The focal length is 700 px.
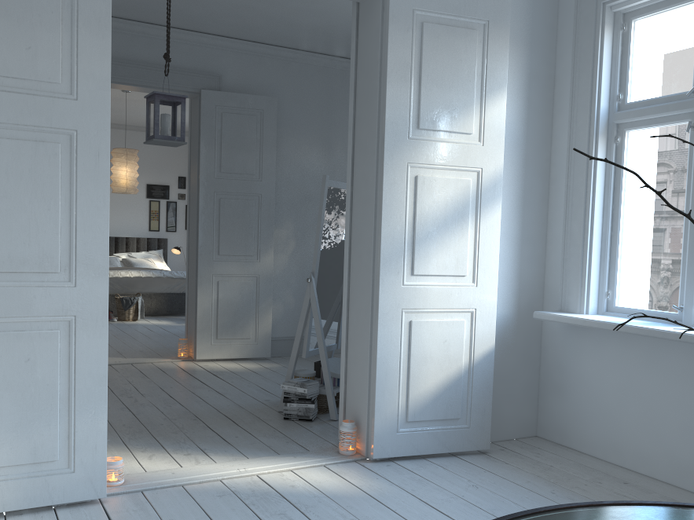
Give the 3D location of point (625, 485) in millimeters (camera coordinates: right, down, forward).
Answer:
(1300, 1052, 3216)

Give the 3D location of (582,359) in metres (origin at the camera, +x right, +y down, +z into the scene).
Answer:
(1.27, 0.54, 3.74)

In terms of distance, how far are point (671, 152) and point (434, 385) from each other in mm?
1620

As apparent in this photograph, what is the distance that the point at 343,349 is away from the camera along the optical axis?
12.2 ft

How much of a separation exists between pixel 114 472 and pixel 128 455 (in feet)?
1.60

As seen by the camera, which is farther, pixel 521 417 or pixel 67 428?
pixel 521 417

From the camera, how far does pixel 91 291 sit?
275 centimetres

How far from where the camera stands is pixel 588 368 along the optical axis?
371 cm

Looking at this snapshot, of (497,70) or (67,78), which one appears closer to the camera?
(67,78)

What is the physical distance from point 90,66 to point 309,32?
3410mm

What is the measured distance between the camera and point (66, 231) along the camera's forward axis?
2702 mm

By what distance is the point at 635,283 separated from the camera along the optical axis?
3.56 m

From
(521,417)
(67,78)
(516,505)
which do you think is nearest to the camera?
(67,78)

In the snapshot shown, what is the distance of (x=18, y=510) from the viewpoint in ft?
8.84

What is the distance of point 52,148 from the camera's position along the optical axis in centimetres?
266

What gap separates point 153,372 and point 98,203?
3.05 meters

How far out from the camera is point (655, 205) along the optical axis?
347 centimetres

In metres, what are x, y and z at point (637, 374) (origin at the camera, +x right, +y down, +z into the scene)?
(1.44, 0.57, 3.43)

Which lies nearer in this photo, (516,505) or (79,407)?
(79,407)

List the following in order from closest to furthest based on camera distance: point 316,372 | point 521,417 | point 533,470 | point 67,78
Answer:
1. point 67,78
2. point 533,470
3. point 521,417
4. point 316,372

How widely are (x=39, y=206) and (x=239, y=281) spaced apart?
3547mm

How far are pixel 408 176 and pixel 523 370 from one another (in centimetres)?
136

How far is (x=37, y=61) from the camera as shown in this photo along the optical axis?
2628 millimetres
